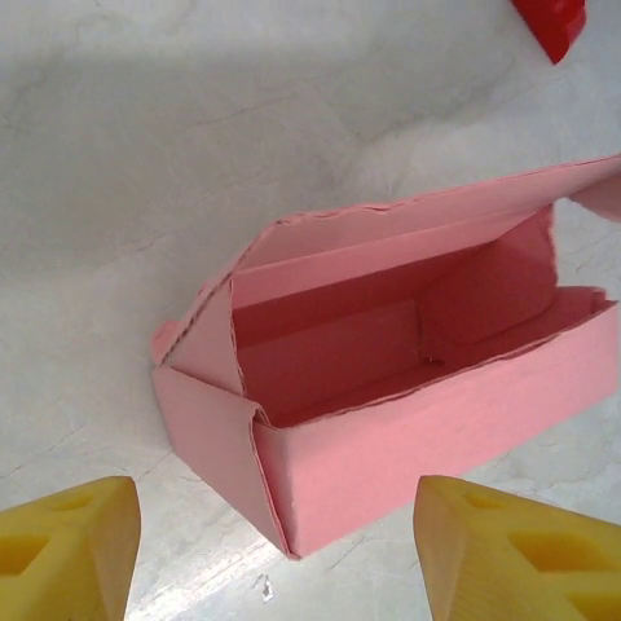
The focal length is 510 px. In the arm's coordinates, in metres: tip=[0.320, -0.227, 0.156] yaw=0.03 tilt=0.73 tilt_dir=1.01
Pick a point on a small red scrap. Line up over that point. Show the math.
Small red scrap: at (551, 20)
Spot straight below the gripper: (128, 436)
Gap right in the picture ≈ 0.266 m
Gap up in the picture ≈ 0.262 m
Picture right, in the arm's axes = (cos(yaw), sin(yaw)) = (cos(0.03), sin(0.03)) = (1.000, 0.030)
Picture up, in the arm's axes = (-sin(yaw), cos(yaw)) = (-0.030, 1.000)
Move = gap right · picture right + gap up · picture up = 0.266 · (1.000, 0.030) + 0.262 · (-0.030, 1.000) = (0.258, 0.270) m
Target = tip + move = (0.320, -0.227) + (0.258, 0.270) = (0.578, 0.043) m
Distance to move = √(0.258² + 0.270²) = 0.373 m
Lined up before moving (within 0.02 m)? 0.373 ≥ 0.02, so no
